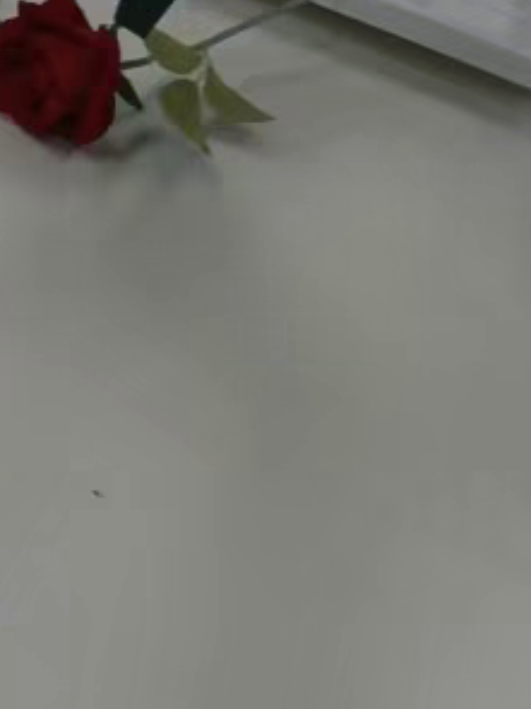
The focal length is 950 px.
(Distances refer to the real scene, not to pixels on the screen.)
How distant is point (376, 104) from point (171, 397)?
0.33 m

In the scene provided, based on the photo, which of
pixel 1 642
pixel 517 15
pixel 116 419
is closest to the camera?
pixel 1 642

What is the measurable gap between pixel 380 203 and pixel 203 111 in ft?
0.43

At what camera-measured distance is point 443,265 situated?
0.61 meters

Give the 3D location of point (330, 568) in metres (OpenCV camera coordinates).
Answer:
(0.030, 0.101, 0.440)

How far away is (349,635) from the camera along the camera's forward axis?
419mm

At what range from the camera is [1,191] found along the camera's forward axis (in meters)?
0.54

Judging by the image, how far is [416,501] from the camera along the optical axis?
0.48 metres

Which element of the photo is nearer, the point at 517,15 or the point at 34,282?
the point at 34,282

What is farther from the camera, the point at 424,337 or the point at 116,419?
the point at 424,337

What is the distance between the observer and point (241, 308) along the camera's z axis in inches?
21.02

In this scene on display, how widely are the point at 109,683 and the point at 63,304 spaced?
21.0 centimetres

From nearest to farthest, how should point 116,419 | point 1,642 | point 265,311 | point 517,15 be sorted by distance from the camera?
1. point 1,642
2. point 116,419
3. point 265,311
4. point 517,15

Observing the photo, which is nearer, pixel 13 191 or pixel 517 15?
pixel 13 191

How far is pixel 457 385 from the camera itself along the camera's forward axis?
0.54 meters

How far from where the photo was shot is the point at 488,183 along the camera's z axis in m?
0.68

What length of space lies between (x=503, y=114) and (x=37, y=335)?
1.418 ft

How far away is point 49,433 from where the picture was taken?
17.39 inches

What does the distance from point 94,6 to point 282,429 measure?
36.9cm

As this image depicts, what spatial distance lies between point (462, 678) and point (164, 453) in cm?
17.4

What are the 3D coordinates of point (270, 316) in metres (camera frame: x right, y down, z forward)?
(0.002, -0.020, 0.536)

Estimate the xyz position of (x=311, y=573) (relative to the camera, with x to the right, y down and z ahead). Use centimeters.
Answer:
(2.1, 10.2, 43.5)

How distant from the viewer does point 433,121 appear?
0.71 m
